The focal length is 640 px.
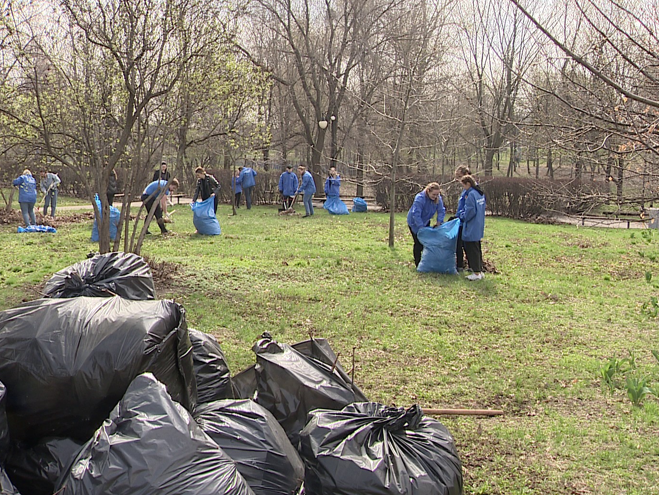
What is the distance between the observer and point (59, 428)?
2.56 meters

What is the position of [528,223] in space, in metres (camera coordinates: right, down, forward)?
(5.70, -0.68, 18.37)

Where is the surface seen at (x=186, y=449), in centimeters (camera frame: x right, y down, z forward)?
(-45, 63, 197)

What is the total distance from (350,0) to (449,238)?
59.9ft

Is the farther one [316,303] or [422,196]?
[422,196]

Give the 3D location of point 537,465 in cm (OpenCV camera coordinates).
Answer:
(110, 116, 343)

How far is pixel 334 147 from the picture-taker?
85.9 ft

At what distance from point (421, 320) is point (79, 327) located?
4.44m

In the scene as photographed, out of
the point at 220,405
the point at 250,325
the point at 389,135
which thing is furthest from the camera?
the point at 389,135

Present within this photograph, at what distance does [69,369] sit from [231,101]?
19.0ft

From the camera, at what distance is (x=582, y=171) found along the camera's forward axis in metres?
5.66

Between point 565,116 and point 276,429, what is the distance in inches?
97.5

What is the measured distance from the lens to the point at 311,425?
2.62 meters

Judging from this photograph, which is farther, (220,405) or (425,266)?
(425,266)

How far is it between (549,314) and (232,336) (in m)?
3.55

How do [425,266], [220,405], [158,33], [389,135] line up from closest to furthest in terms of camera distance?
[220,405], [158,33], [425,266], [389,135]

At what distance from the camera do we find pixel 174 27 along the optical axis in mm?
7133

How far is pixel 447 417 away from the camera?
4.09 m

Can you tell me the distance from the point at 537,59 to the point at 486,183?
17.1 meters

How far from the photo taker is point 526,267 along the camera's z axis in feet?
33.4

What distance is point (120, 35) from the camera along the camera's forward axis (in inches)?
275

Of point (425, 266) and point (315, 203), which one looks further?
point (315, 203)

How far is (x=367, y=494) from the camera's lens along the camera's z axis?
235 centimetres
